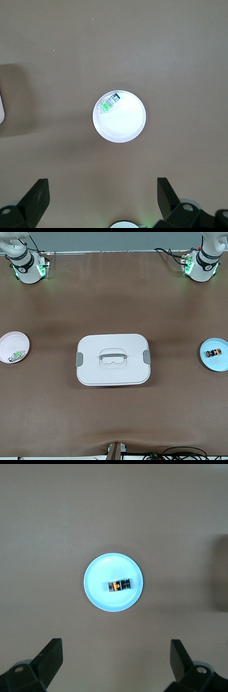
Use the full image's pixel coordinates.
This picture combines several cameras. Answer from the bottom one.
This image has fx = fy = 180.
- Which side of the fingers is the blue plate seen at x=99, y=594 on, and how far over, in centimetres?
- Left: 8.4 cm.
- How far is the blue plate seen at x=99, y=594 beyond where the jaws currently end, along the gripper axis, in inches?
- Approximately 17.0 in.
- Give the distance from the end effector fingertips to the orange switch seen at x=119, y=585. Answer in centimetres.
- Approximately 40.1 cm.
